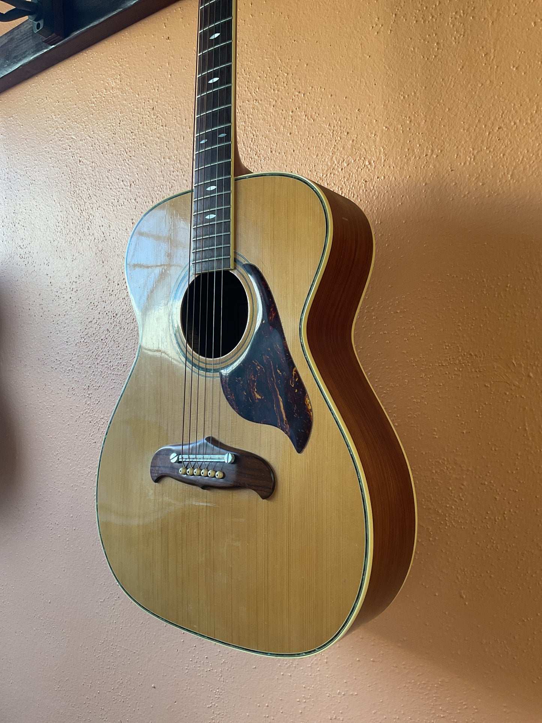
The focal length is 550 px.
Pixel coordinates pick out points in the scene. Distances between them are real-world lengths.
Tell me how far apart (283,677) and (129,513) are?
46 cm

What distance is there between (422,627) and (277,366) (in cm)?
50

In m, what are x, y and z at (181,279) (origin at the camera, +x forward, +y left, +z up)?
(0.84, 0.14, 0.13)

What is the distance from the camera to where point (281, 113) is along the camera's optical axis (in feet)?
3.47

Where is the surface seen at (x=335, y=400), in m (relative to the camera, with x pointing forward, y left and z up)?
(0.68, -0.08, -0.05)

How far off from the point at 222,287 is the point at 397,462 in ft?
1.14

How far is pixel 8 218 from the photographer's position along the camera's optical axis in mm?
1535

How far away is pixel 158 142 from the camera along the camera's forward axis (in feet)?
4.10

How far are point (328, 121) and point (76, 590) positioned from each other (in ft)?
3.97

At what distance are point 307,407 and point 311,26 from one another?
30.4 inches

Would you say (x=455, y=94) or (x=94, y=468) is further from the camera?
(x=94, y=468)

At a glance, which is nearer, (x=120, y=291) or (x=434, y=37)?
(x=434, y=37)

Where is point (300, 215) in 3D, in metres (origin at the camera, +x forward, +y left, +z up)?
(0.73, -0.04, 0.19)

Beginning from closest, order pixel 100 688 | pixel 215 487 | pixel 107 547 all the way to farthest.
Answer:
pixel 215 487, pixel 107 547, pixel 100 688

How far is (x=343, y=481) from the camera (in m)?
0.65

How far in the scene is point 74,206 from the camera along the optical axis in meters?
1.40

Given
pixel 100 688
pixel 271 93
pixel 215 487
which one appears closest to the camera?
pixel 215 487

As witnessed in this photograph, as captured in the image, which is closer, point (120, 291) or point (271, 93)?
point (271, 93)

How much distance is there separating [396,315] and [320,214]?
0.26m

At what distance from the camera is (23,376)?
1.48 metres

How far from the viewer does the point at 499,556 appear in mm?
805

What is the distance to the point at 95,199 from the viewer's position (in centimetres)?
136

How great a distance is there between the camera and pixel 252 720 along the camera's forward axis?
1050 mm
